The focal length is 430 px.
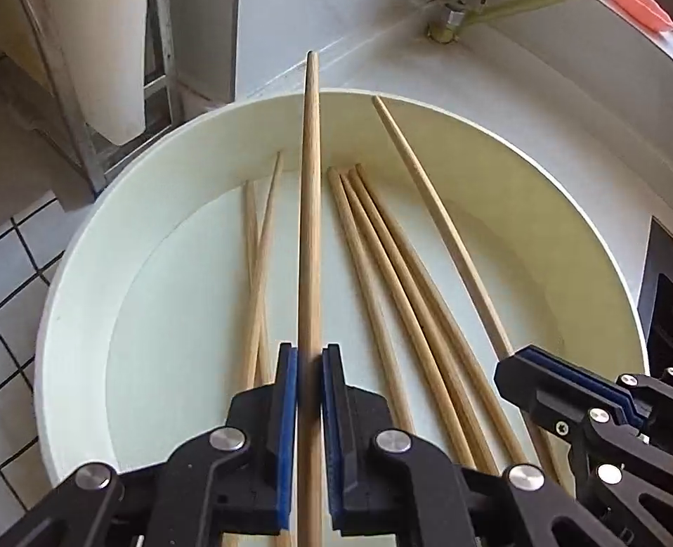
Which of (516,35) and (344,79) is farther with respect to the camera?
(516,35)

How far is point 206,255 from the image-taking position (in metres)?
0.226

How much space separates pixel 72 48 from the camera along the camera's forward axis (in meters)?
0.151

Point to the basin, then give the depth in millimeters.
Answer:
(576, 214), 224 millimeters

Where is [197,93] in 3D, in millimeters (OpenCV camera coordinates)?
(-93, -121, 261)

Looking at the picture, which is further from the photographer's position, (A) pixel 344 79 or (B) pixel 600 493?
(A) pixel 344 79

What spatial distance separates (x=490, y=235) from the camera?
0.894ft

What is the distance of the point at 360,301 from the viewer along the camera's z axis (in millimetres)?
232

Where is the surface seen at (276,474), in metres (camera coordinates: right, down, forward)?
(-0.011, 0.039, 0.075)

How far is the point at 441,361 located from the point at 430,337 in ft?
0.048

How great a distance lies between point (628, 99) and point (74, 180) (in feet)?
1.723

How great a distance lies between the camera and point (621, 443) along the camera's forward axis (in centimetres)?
9.7

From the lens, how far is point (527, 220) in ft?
0.830

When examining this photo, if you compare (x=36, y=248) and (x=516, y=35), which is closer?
(x=36, y=248)

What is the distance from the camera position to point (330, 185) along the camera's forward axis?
0.854 feet

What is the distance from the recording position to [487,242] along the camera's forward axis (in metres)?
0.270

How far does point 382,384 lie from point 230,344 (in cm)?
7.9

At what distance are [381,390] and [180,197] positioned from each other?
0.478 feet
